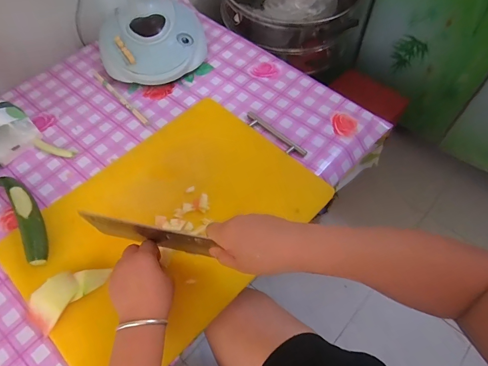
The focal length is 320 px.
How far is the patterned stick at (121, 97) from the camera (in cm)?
67.0
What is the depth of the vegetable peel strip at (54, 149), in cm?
59.8
